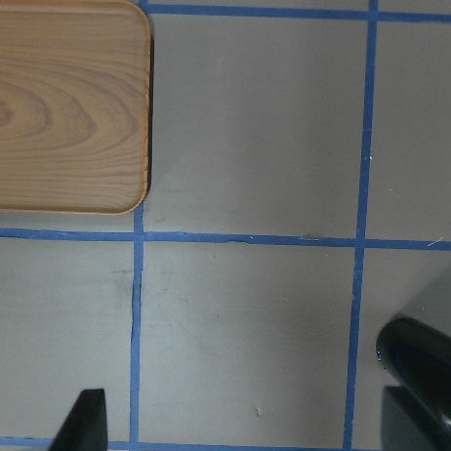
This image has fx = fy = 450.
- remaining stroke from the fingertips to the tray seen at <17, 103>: 34.1 centimetres
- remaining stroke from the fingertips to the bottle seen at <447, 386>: 19.4 centimetres
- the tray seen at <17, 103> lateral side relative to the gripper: left
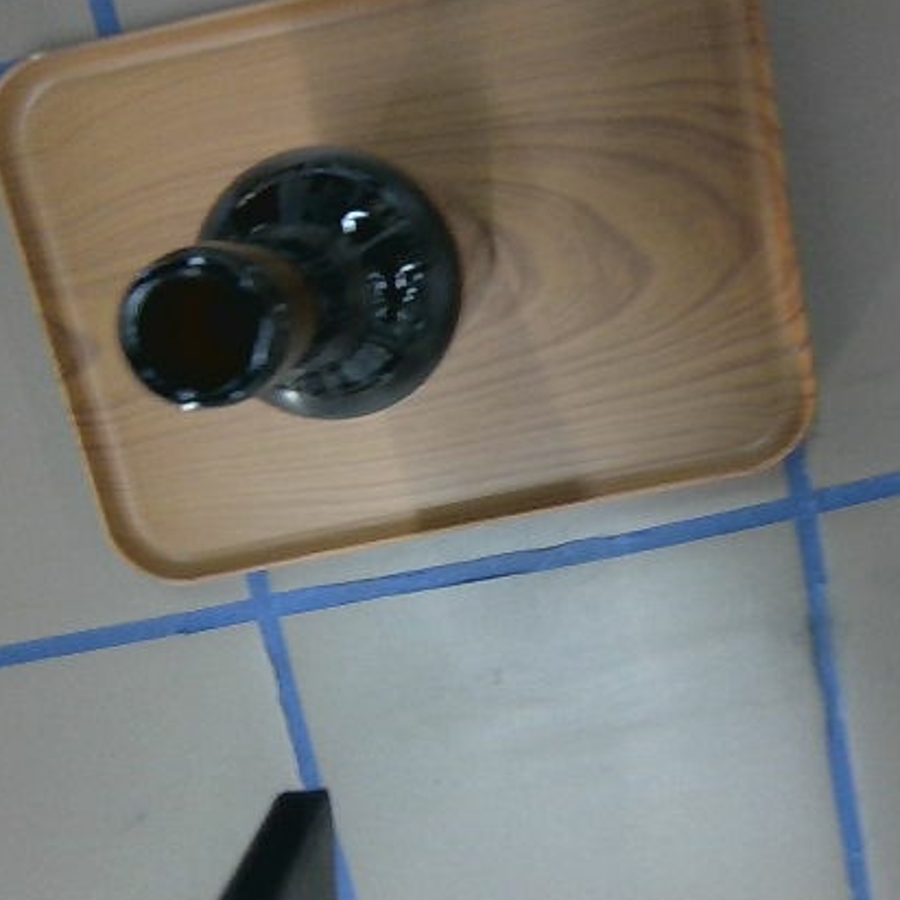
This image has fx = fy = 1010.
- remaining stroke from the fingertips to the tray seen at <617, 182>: 27.2 centimetres
